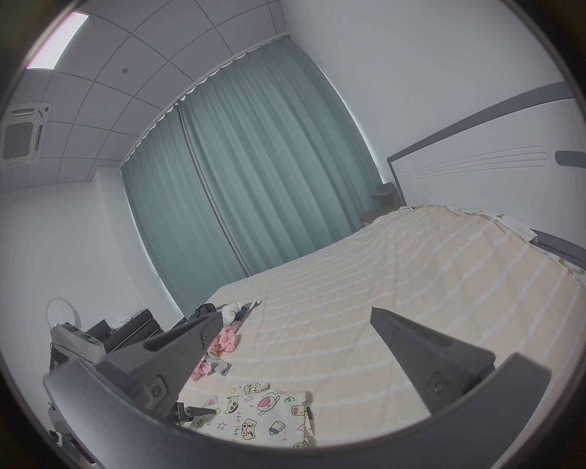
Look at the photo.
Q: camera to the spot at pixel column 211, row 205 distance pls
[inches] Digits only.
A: 66.4
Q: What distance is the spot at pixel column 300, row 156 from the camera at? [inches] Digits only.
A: 58.2
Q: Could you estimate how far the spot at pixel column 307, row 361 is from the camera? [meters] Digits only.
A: 0.381
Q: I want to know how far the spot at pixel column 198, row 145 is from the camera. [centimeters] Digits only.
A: 156.4
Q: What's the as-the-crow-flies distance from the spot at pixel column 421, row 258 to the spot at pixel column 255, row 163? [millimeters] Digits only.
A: 1603
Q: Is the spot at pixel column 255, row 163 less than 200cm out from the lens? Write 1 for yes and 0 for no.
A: 1
